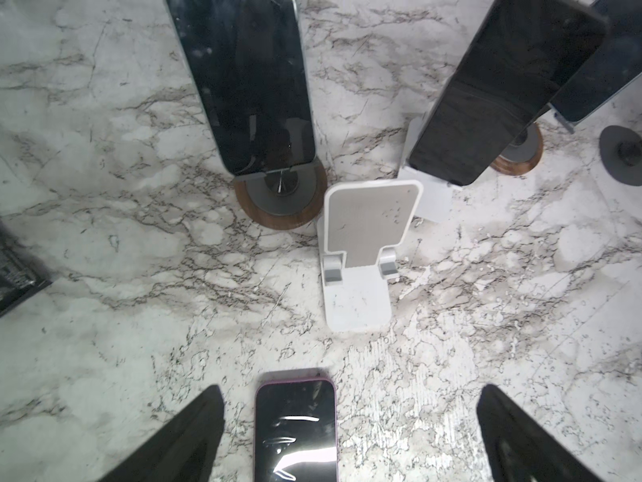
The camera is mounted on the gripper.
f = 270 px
Input: Someone sharing the camera's viewpoint is told to glance toward the dark phone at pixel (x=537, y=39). With 12 o'clock straight ahead, should they glance nearer 3 o'clock or 9 o'clock?
Output: 3 o'clock
Input: Should a hand pushing the dark phone toward the gripper rest on its left side, camera's view?
Output: no
